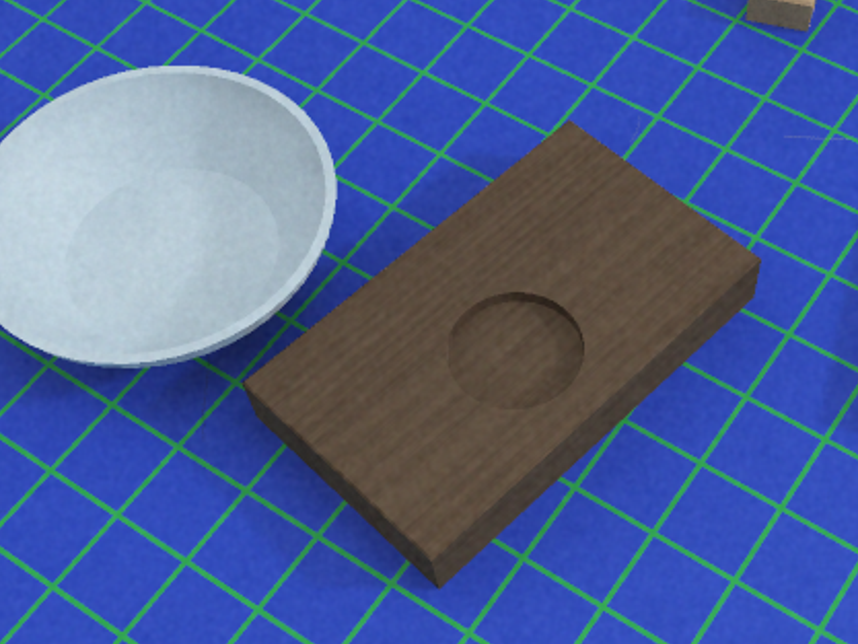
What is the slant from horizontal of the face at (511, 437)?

0°

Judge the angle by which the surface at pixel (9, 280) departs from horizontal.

52°

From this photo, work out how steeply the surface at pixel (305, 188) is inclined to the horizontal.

50°

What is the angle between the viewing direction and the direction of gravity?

34°

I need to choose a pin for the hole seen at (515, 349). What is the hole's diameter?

3 centimeters

